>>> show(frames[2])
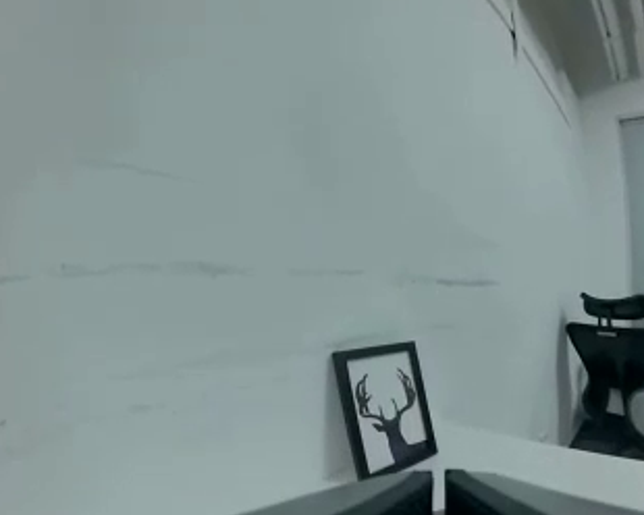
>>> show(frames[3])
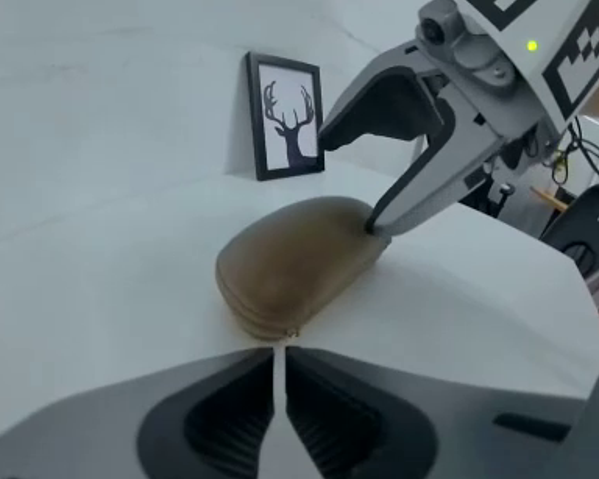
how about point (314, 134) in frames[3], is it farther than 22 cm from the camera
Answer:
Yep
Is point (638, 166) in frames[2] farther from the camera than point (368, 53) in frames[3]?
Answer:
Yep
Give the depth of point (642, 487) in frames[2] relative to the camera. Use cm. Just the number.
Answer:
19.4
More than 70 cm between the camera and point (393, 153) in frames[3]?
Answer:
Yep
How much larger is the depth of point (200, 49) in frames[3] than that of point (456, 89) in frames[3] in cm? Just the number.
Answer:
14.5
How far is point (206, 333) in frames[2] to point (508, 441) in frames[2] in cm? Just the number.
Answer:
52.2
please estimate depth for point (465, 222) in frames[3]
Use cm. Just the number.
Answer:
37.0
